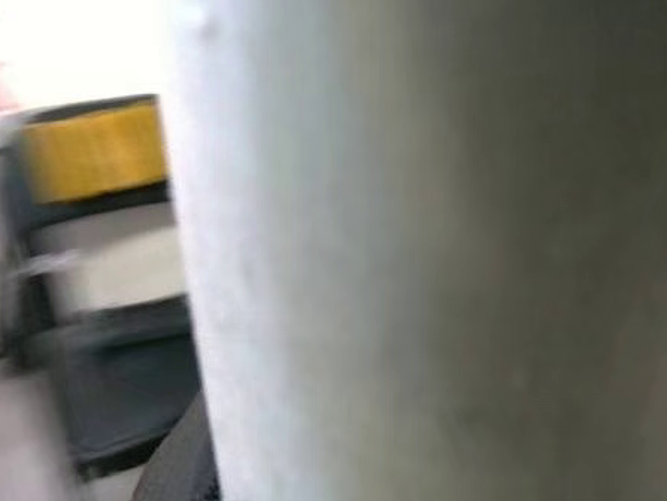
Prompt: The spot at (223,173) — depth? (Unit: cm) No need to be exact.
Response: approx. 6 cm

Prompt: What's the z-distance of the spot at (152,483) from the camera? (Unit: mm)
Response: approx. 72 mm

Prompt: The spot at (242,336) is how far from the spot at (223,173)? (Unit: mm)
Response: approx. 17 mm

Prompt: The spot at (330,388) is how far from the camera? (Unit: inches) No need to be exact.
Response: approx. 2 in

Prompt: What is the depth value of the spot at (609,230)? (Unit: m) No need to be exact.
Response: approx. 0.05 m

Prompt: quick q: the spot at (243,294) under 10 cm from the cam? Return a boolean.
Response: true

